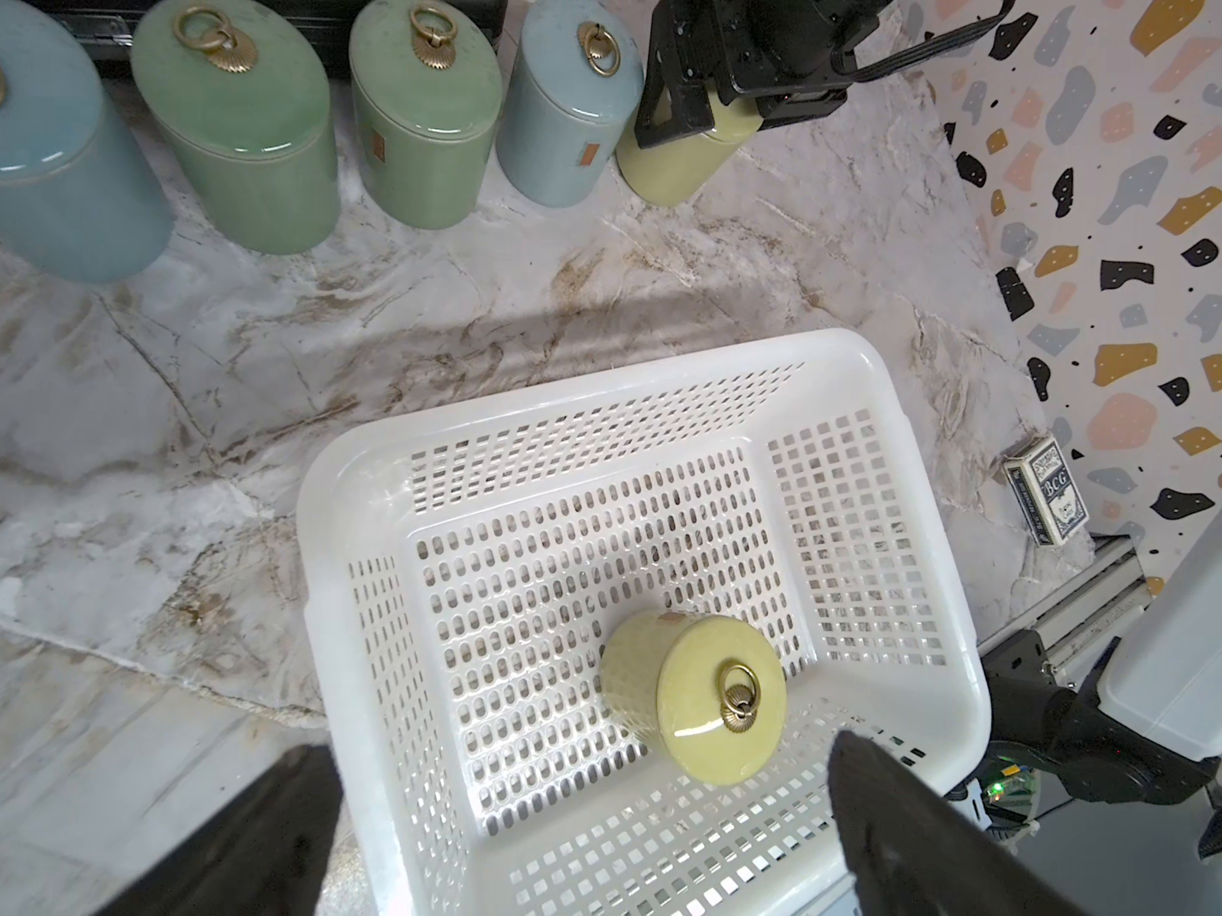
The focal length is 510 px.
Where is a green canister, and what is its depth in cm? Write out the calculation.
Pixel: (228, 69)
Opposite edges: (177, 156), (325, 75)
Apparent size = sqrt((325 - 177)^2 + (156 - 75)^2) = 169 px
True size ≈ 7.7 cm
Depth = focal length * true size / apparent size = 510 * 7.7 / 169 = 23.2 cm
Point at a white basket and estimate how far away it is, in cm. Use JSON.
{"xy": [717, 481], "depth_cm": 39.6}
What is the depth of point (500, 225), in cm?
36.8
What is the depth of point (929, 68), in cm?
62.9
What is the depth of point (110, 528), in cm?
26.5
